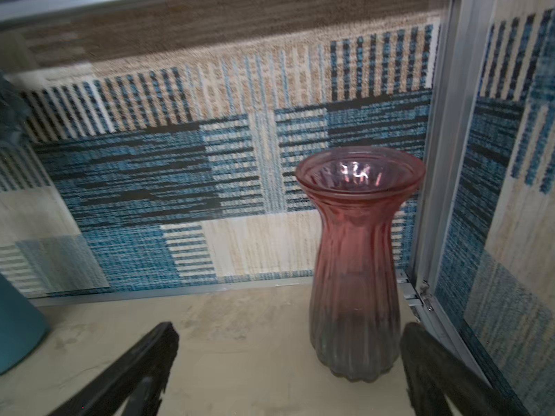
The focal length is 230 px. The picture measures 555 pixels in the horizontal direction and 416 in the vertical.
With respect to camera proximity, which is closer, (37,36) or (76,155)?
(37,36)

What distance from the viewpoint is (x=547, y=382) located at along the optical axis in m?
0.196

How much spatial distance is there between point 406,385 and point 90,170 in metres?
0.491

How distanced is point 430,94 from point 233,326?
0.388m

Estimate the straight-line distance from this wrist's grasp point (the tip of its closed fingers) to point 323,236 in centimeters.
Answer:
13.1

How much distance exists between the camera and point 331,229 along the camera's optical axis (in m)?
0.196

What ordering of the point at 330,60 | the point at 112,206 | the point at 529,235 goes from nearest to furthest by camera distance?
the point at 529,235, the point at 330,60, the point at 112,206

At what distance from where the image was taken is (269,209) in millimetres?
372

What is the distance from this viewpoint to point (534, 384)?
0.209 meters

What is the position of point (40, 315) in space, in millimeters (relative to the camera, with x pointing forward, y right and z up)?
(379, -362, -155)

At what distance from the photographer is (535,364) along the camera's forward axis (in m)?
0.206

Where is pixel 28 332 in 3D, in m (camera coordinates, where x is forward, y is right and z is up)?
(0.351, -0.351, -0.165)

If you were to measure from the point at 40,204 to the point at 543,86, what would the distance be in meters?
0.639

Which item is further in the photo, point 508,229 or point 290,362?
point 290,362

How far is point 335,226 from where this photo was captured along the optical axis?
0.191m

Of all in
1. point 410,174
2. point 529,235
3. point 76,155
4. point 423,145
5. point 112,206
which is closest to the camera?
point 410,174

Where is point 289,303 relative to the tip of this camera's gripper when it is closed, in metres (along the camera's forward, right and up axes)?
(0.260, 0.015, -0.086)

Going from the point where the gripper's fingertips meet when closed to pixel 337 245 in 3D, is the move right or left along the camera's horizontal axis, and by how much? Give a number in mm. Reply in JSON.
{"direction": "right", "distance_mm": 48}

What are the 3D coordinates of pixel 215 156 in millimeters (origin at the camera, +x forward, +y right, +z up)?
(341, -87, 70)

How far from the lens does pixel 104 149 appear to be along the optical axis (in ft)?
1.142

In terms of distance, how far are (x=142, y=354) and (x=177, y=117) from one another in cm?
30.3

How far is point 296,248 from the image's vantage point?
15.67 inches

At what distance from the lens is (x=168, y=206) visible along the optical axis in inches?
15.11

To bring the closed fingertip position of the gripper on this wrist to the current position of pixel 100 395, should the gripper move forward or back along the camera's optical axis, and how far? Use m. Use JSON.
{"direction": "back", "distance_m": 0.031}

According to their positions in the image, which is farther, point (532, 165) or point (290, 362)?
point (290, 362)

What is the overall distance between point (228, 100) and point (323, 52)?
12.8 cm

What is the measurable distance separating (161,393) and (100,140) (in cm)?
36.1
